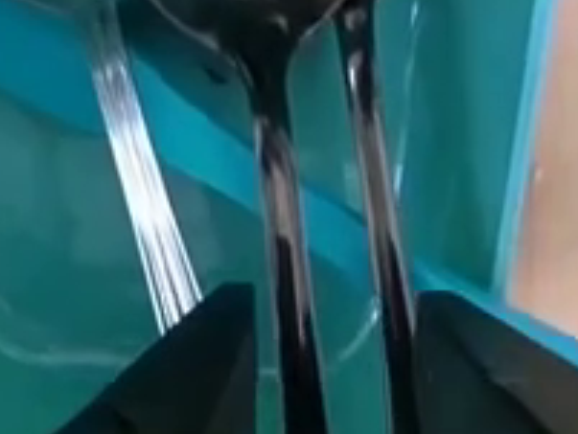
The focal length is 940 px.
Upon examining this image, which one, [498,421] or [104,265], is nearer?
[498,421]

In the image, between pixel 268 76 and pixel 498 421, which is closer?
pixel 498 421

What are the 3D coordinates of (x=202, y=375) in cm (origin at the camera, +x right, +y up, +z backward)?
(-0.7, -1.3, -8.0)

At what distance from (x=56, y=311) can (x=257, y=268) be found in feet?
0.155

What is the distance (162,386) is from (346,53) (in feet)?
0.231

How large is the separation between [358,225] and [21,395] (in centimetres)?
7.7

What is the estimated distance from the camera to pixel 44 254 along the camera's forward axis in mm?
173

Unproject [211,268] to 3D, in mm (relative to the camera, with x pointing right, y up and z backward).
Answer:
(-13, -8, -153)

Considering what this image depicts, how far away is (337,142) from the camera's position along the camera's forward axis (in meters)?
0.148

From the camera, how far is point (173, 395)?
0.248 feet

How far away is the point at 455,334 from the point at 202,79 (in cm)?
6.8

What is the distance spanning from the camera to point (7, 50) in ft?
0.492

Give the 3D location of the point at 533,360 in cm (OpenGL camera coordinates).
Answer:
(2.1, -1.3, -8.4)

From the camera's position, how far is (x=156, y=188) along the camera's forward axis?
14.1 centimetres

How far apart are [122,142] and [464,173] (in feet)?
0.174

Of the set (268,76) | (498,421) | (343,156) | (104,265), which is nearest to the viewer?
(498,421)

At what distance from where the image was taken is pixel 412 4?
15.6 cm

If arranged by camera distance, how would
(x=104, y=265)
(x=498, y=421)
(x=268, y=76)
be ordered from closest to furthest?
(x=498, y=421) < (x=268, y=76) < (x=104, y=265)

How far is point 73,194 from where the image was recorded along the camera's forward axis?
0.169 meters

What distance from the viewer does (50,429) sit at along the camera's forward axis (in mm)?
176

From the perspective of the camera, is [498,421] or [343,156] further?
[343,156]

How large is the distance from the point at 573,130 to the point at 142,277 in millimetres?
84

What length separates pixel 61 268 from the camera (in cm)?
17.5
